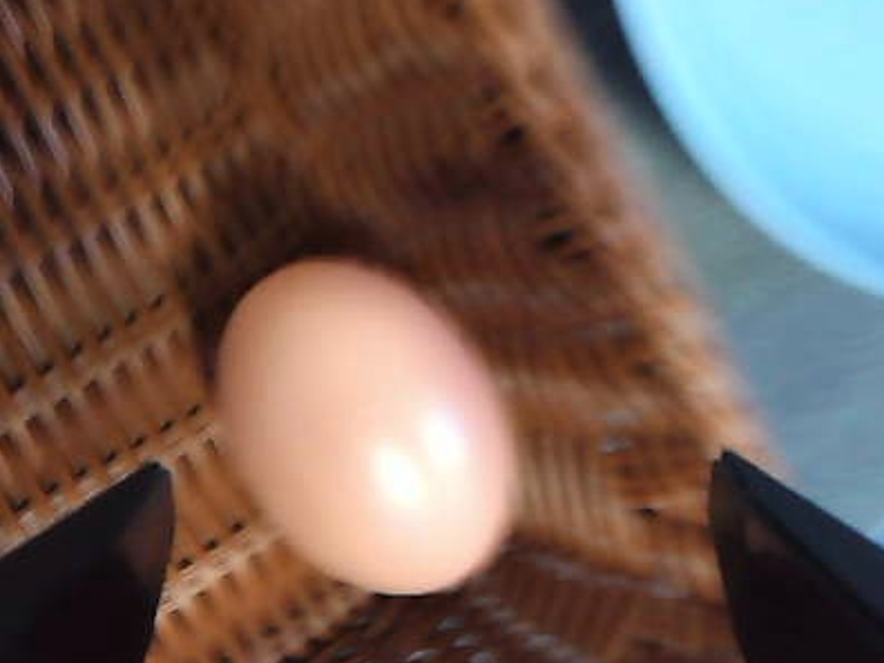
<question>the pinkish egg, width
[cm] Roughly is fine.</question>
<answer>6 cm</answer>
